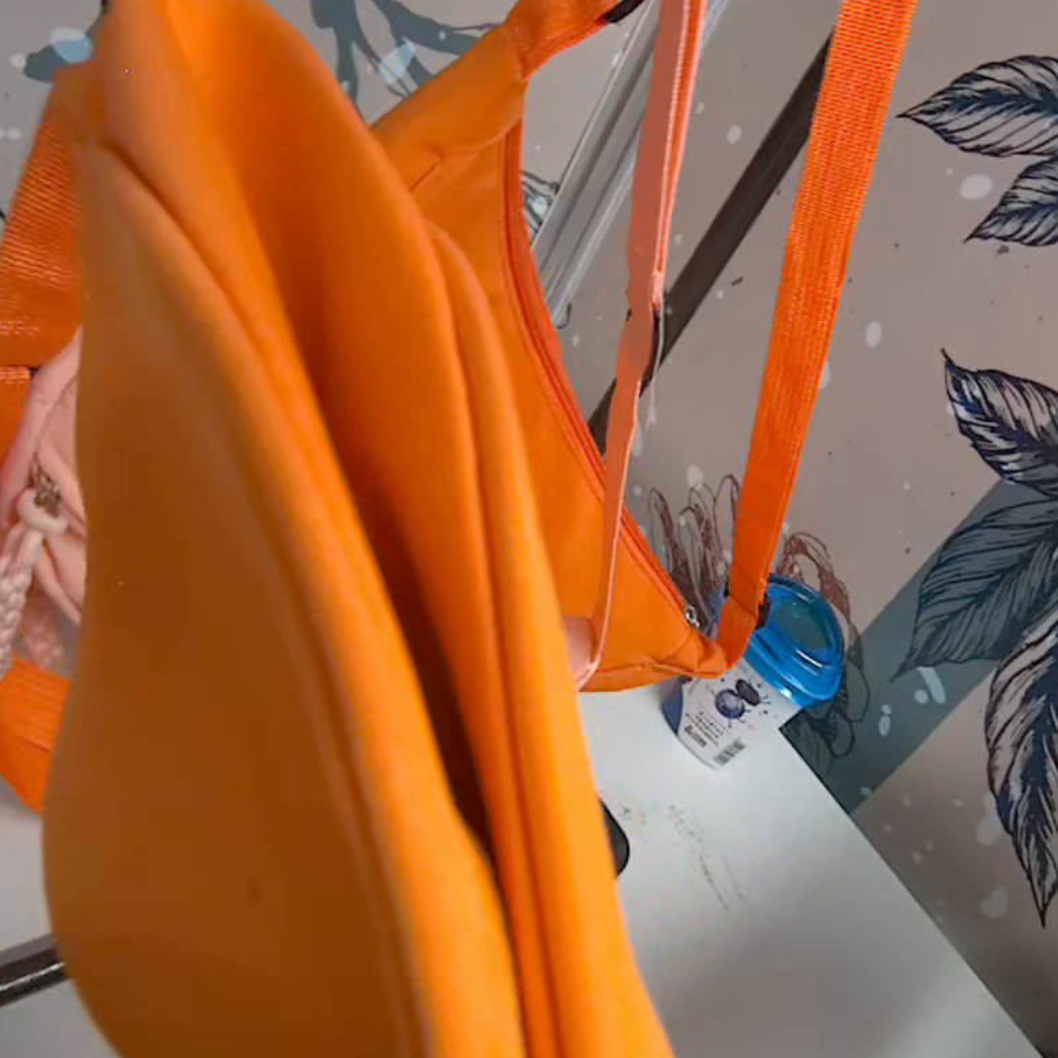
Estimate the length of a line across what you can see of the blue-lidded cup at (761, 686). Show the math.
Actual span ≈ 13.1 cm
Endpoints: (700, 760), (829, 606)
Apparent span = √((829 - 700)² + (760 - 606)²) = 201 px
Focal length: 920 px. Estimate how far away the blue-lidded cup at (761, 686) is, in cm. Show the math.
Depth = focal length · actual span / apparent span = 920 · 13.1 / 201 = 60.0 cm
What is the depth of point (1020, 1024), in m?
0.681
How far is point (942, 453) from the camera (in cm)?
64.2
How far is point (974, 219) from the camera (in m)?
0.603
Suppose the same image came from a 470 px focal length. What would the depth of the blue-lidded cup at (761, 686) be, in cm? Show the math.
Depth = focal length · actual span / apparent span = 470 · 13.1 / 201 = 30.6 cm
